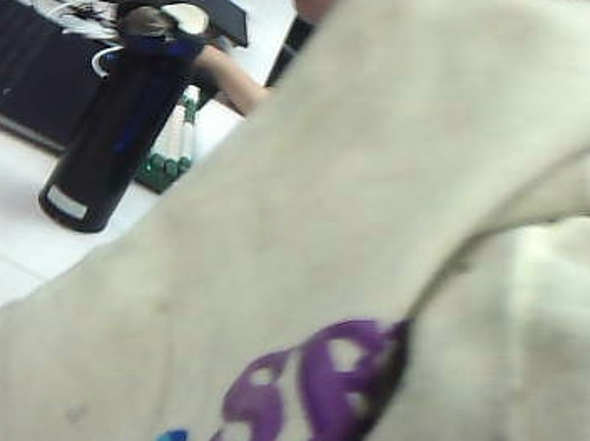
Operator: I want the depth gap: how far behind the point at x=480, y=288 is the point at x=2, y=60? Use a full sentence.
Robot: Depth-wise, the point at x=2, y=60 exceeds the point at x=480, y=288 by 33.9 inches.
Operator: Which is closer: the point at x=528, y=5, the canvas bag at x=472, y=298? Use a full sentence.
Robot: From the camera's viewpoint, the closer of the point at x=528, y=5 and the canvas bag at x=472, y=298 is the canvas bag at x=472, y=298.
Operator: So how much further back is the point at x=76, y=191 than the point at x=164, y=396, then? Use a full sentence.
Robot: In this image, the point at x=76, y=191 is behind the point at x=164, y=396 by roughly 24.7 inches.
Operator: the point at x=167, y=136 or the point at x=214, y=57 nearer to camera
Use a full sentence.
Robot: Looking at the point at x=167, y=136 and the point at x=214, y=57, the camera sits closer to the point at x=167, y=136.
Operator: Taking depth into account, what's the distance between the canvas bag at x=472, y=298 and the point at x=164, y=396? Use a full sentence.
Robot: The direct distance between the canvas bag at x=472, y=298 and the point at x=164, y=396 works out to 3.0 inches.
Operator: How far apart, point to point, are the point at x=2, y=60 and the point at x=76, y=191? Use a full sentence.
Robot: The Euclidean distance from the point at x=2, y=60 to the point at x=76, y=191 measures 11.6 inches.
